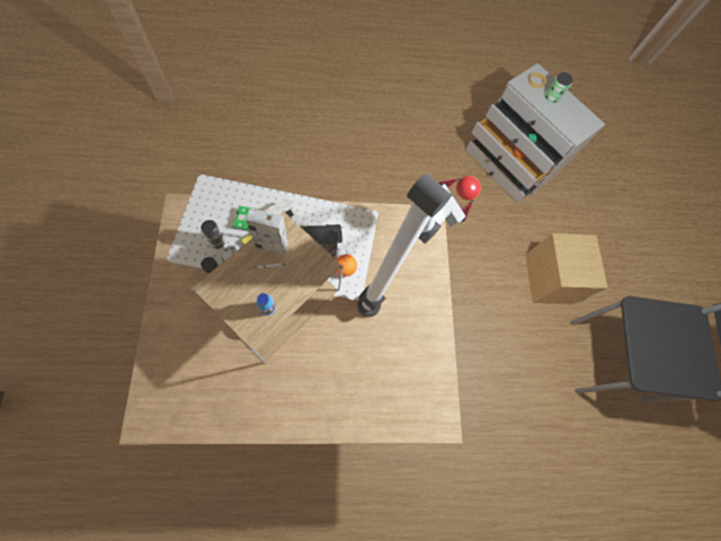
Q1. The can at pixel (213, 233) is how far from the camera?
A1. 1.35 m

Q2. Point (395, 250) is how far from the camera?
A2. 1.02 m

Q3. The box at pixel (267, 230) is how far from the camera?
A3. 1.08 m

Q4. Point (309, 303) is how far from the camera?
A4. 1.42 m

Q5. Point (410, 260) is how far from the camera?
A5. 1.51 m

Q6. Point (203, 295) is how far from the camera?
A6. 1.15 m

Q7. I'd like the distance from the camera to point (377, 372).
A7. 1.36 m

